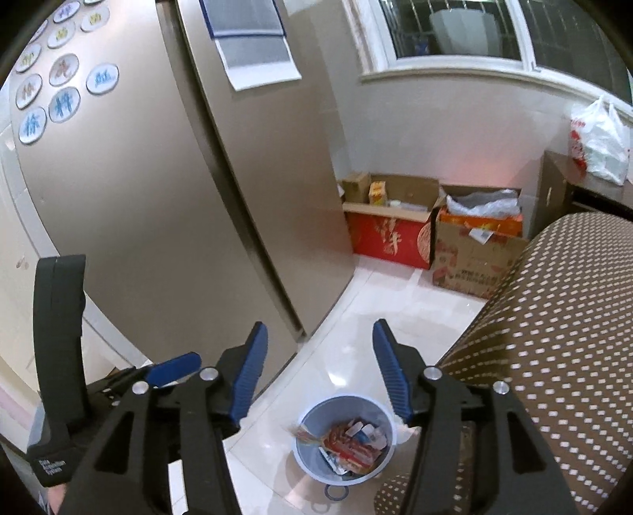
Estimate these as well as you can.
Point [301, 102] from point [391, 139], distance in m? A rough figure will do. Number only. 0.55
Could you work out the distance between point [341, 415] and point [247, 184] in m? A rough figure will do. Number only. 0.72
Is point [391, 139] more remote from the camera than point [282, 434]? yes
camera to point [438, 304] distance pls
Report lengths in m. A rough figure will do. Number only. 0.97
Checking: how far is point [282, 434] from point [438, 304] in m? A rough figure will do. Number only. 0.83
Would you say point [319, 179] lies more than 1 m from where the camera is? no
